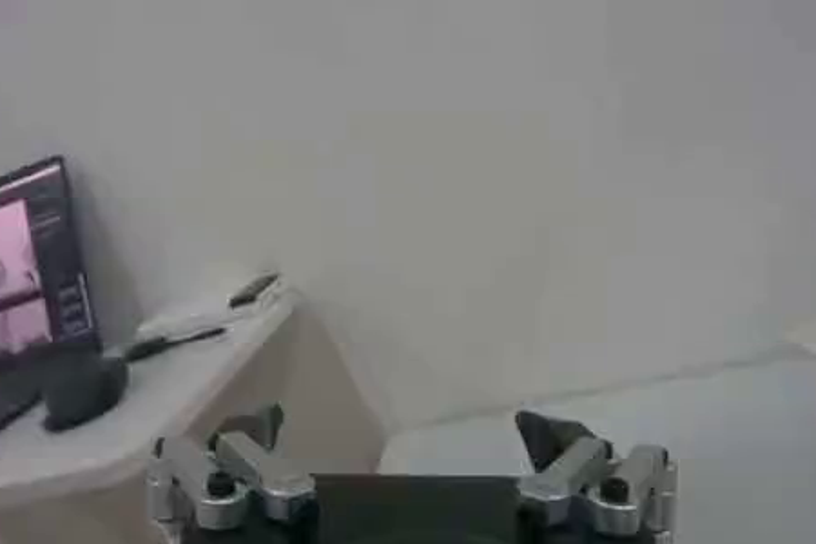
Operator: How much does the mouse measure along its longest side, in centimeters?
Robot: 8 cm
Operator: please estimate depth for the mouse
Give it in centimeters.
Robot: 52 cm
